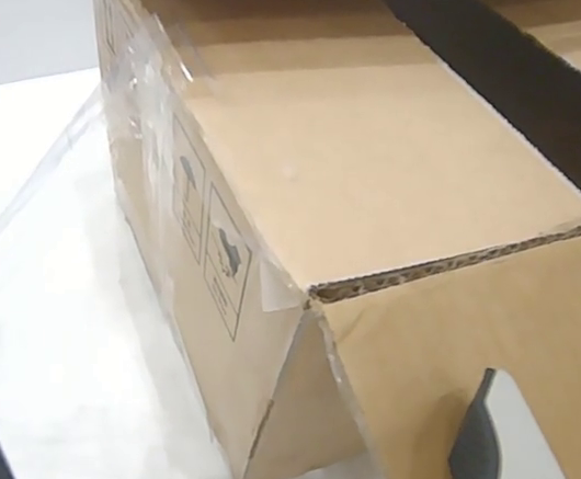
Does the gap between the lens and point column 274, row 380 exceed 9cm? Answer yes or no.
yes
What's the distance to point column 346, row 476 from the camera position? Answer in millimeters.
261
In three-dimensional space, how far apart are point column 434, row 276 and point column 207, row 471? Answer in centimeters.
17.2
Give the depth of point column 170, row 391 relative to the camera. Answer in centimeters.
27.8
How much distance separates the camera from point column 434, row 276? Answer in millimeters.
142
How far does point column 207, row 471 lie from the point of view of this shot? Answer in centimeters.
25.0
